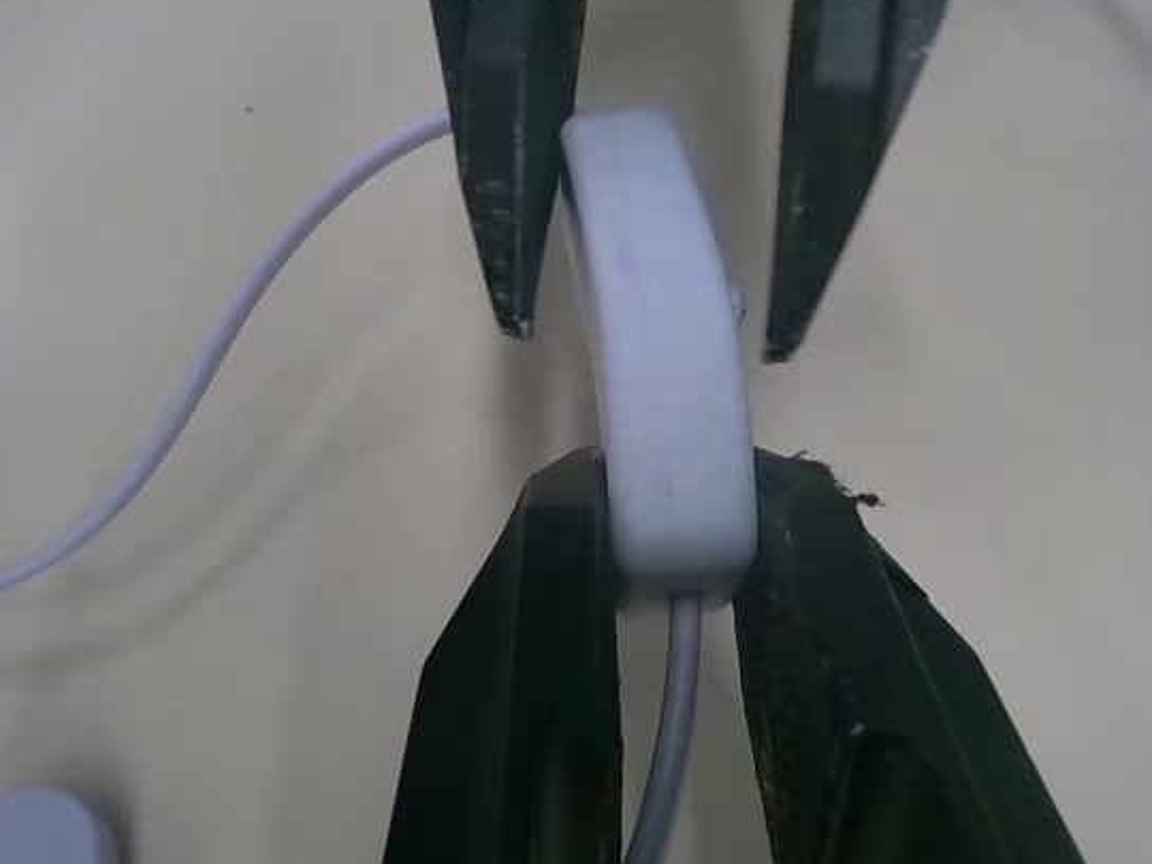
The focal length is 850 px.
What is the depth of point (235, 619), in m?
0.158
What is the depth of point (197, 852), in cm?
13.6
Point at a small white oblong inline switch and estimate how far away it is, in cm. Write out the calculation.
Position in the image: (645, 250)
Opposite edges: (594, 366), (736, 346)
Span in pixels = √((736 - 594)² + (366 - 346)²) = 143 px
Physical span ≈ 1.3 cm
Distance from the camera = focal length × physical span / span in pixels = 850 × 1.3 / 143 = 7.7 cm
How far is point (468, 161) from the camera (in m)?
0.089
